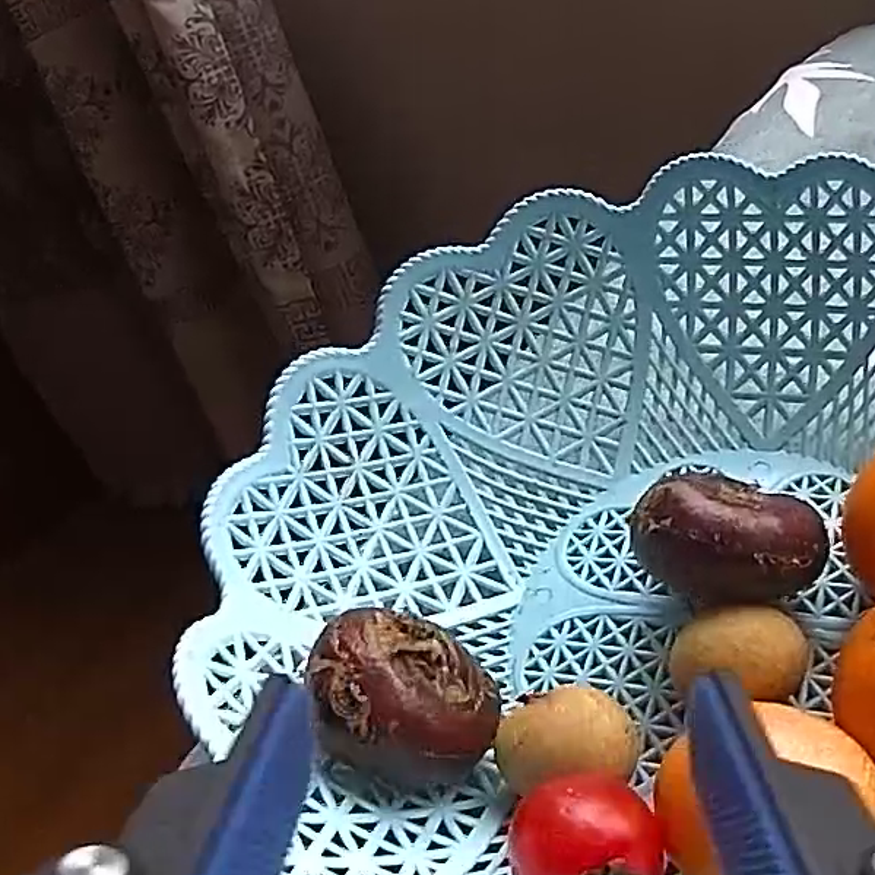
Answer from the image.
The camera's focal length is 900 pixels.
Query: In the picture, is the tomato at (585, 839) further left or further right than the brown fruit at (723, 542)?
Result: left
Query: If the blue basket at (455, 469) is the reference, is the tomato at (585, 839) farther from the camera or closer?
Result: closer
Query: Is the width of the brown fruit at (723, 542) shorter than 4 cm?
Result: yes
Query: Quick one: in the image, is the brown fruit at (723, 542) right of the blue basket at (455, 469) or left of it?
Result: right
